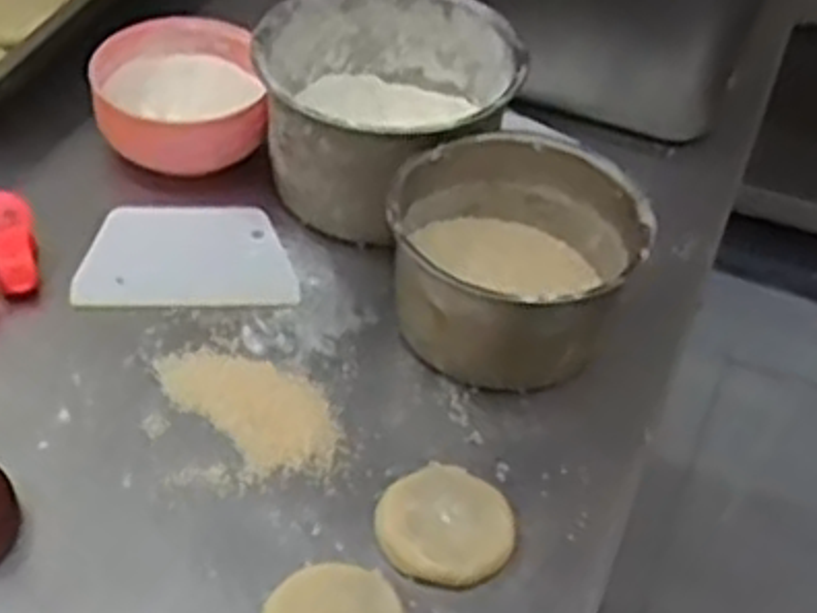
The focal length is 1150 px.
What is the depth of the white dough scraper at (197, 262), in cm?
66.6
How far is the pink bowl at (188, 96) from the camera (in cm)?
71.3
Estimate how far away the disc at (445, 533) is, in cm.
54.8
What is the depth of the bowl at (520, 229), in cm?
61.4
